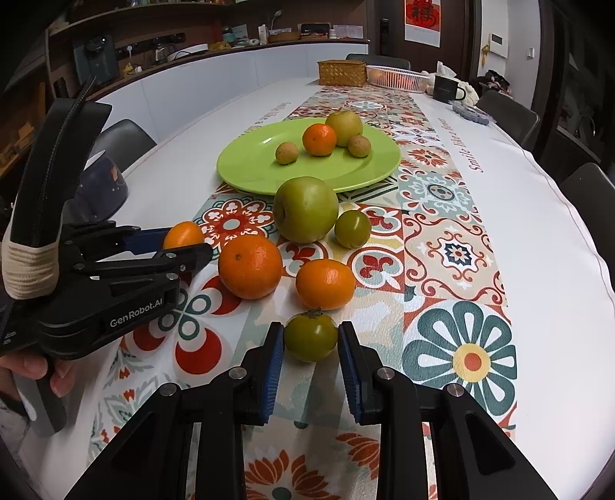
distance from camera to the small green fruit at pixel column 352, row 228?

~16 centimeters

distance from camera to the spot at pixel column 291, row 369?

~13 centimeters

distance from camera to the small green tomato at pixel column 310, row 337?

~11 centimeters

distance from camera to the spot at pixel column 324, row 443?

~10 centimeters

